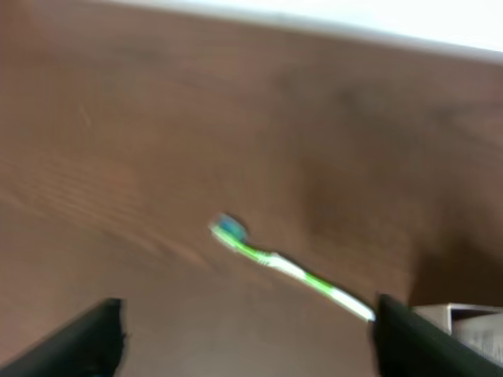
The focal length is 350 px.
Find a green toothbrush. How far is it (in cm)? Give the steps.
Position in the image: (230, 232)
Endpoints: (215, 222), (366, 321)
Size in pixels = sqrt((366 - 215)**2 + (321 - 222)**2) = 181 px
Physical size ~ 18.7 cm
Distance = focal length * physical size / size in pixels = 350 * 18.7 / 181 = 36.2 cm
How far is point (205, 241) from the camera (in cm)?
38.8
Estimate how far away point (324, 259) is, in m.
0.366
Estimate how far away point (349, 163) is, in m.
0.402
